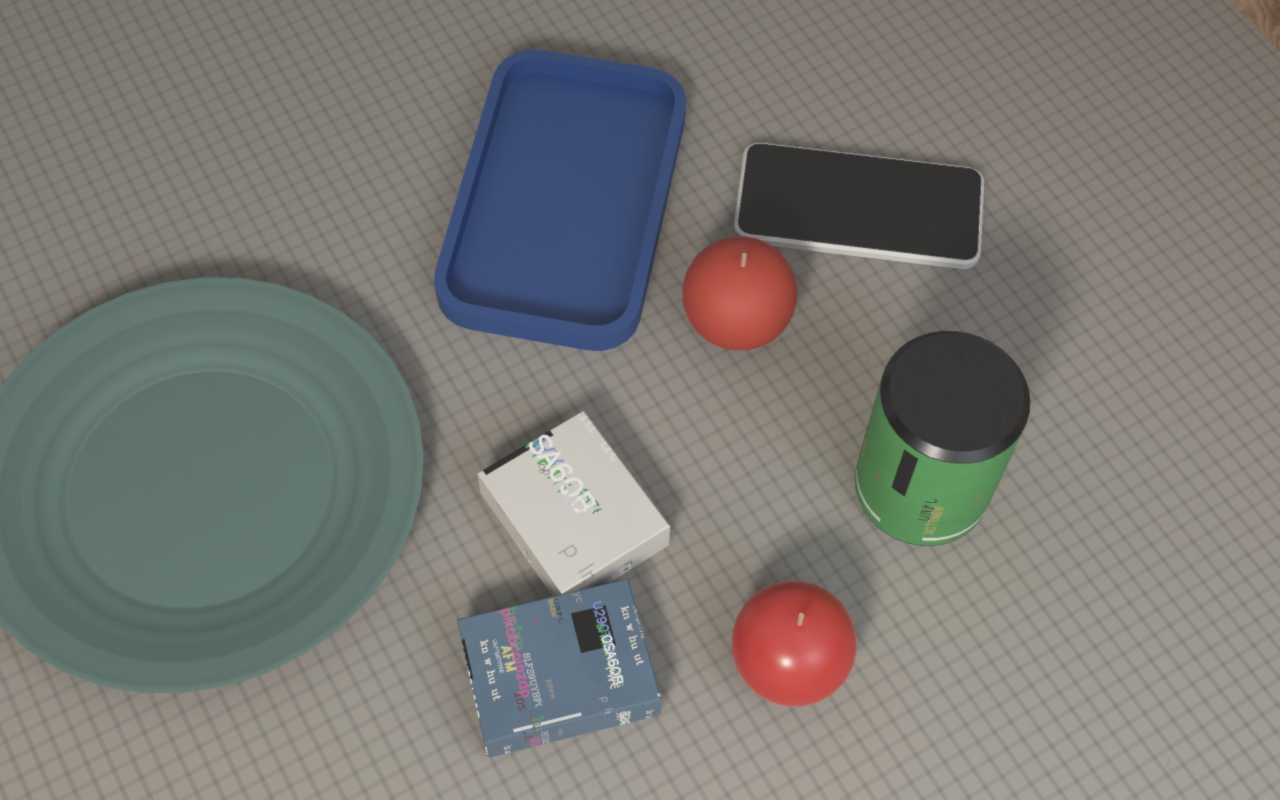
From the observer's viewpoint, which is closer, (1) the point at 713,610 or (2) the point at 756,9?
(1) the point at 713,610

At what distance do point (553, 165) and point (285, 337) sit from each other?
19.5cm

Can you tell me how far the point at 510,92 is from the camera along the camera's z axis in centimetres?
104.4

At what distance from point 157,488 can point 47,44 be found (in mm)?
329

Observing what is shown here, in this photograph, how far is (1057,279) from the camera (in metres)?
0.99

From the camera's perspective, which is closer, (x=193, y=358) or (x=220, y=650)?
(x=220, y=650)

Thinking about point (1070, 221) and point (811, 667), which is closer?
point (811, 667)

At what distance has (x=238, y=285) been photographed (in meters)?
0.96

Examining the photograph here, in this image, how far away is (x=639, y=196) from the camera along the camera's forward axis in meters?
1.01

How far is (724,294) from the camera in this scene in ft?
3.01

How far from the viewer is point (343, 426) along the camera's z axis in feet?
3.05

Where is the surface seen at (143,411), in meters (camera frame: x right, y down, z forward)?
(-0.276, 0.006, 0.936)

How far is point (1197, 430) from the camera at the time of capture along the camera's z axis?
942 millimetres

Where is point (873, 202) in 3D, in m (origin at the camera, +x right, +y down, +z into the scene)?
(0.139, -0.117, 1.002)

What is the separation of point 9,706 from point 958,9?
0.70 m

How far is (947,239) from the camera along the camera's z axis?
39.00 inches

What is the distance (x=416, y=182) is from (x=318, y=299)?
10.8 centimetres
